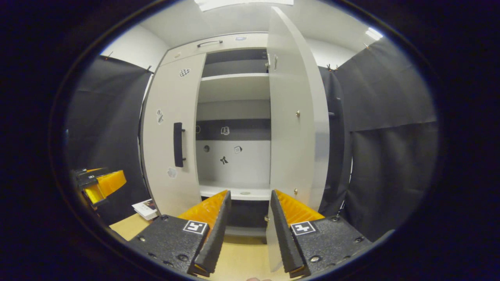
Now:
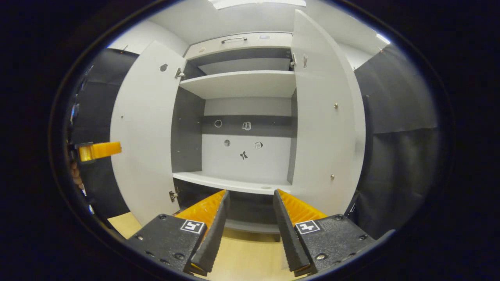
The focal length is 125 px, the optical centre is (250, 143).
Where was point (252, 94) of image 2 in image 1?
[229, 98]
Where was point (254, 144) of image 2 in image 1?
[234, 149]
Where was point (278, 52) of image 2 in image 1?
[254, 53]
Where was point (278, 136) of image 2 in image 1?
[257, 139]
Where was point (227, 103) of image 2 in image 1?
[205, 108]
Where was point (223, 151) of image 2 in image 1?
[203, 157]
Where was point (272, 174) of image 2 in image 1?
[251, 179]
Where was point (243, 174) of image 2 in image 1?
[225, 178]
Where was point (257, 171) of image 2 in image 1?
[238, 175]
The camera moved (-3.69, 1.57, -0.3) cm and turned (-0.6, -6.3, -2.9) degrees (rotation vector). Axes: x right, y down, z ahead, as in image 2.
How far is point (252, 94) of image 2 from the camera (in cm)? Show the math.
In image 1: (229, 98)
Lens distortion: too large to triangulate
Estimated depth ≈ 57.5 cm
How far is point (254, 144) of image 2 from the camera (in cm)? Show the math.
In image 1: (234, 149)
Lens distortion: small
Without the rotation = (234, 149) rotated by (0.6, 6.3, 2.9) degrees = (248, 147)
Shift in x = 248 - 254 = -6 px, too small to triangulate
Estimated depth ≈ 62.2 cm
